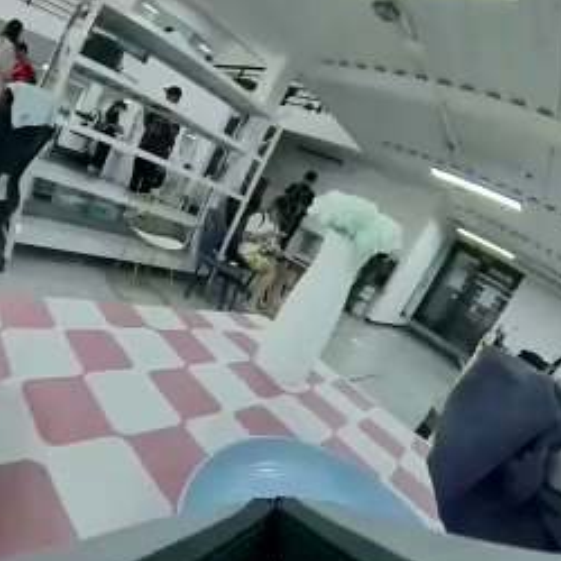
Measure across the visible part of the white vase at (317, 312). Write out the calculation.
True size ≈ 8.2 cm
Endpoints: (290, 296), (336, 324)
Size in the image = √((336 − 290)² + (324 − 296)²) = 54 px
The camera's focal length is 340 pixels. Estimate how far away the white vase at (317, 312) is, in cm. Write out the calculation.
Distance = focal length × true size ÷ size in the image = 340 × 8.2 ÷ 54 = 51.6 cm
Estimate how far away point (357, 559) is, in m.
0.069
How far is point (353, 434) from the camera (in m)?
0.475
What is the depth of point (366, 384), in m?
3.122
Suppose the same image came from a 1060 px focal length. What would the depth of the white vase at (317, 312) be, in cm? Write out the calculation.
Distance = focal length × true size ÷ size in the image = 1060 × 8.2 ÷ 54 = 161.0 cm
